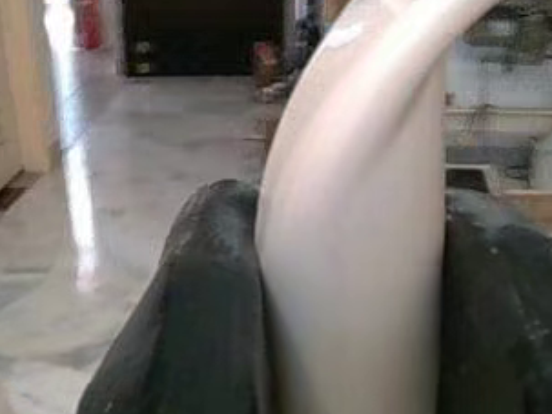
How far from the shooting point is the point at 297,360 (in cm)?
7.5

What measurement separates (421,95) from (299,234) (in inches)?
0.68

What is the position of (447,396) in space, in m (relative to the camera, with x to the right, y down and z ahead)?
(0.018, 0.020, 0.078)

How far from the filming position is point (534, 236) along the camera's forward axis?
0.08 meters

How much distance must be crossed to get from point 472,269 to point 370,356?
0.045ft

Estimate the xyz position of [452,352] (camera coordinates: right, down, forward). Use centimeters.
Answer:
(1.8, 1.5, 7.5)

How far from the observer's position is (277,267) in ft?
0.24

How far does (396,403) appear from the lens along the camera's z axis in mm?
78

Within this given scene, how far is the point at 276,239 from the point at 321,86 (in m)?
0.01

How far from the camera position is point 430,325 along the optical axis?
7.7cm

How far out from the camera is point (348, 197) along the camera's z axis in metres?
0.07

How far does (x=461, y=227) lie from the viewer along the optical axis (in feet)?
0.26

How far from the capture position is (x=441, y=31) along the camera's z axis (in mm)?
64

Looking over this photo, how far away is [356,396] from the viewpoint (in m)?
0.08

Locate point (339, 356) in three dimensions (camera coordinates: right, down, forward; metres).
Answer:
(0.007, 0.015, 0.075)
